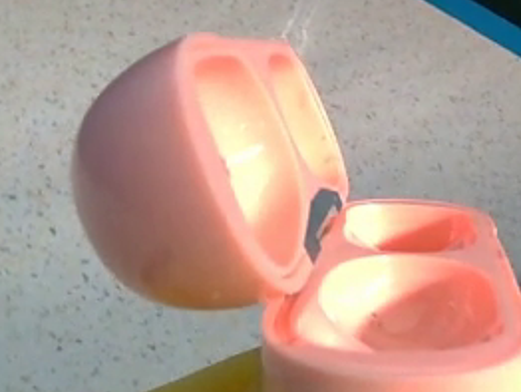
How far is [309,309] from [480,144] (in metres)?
0.504

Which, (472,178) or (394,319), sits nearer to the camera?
(394,319)

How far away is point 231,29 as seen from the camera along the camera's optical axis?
596 mm

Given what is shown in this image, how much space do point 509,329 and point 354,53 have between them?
1.837 feet

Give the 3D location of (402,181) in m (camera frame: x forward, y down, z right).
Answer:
(0.493, -0.009, 0.091)

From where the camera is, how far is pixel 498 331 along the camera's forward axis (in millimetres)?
60

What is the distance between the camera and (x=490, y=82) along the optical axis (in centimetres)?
61.0

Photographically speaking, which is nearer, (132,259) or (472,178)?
(132,259)

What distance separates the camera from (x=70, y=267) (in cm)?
40.1

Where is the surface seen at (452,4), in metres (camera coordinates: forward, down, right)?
(0.730, -0.187, 0.187)

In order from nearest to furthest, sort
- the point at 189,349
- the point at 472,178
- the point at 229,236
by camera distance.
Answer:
the point at 229,236
the point at 189,349
the point at 472,178

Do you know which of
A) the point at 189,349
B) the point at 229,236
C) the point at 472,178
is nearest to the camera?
the point at 229,236

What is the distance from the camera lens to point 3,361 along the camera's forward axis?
1.173ft

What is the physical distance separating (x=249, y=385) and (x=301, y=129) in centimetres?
2.9

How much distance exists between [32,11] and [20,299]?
25.8 centimetres

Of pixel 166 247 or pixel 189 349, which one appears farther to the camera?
pixel 189 349

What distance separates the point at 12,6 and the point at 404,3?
330 mm

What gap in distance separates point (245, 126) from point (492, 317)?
0.101 feet

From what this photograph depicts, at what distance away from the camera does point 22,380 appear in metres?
0.352

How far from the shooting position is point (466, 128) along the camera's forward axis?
0.554 m

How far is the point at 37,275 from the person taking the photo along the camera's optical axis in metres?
0.394

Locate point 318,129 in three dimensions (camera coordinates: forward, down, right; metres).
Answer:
(0.097, -0.008, 0.007)

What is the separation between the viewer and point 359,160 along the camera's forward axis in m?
0.504
